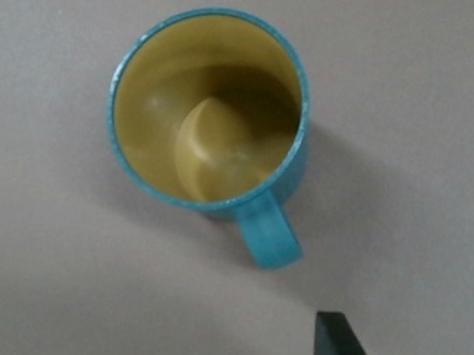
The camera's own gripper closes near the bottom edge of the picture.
[request] to get to the cup near column 213, row 133, which way does the gripper go and how far on each axis
Report lengths in metres. Positive means right and up and forward.
[reply] [0.024, 0.047, 0.160]
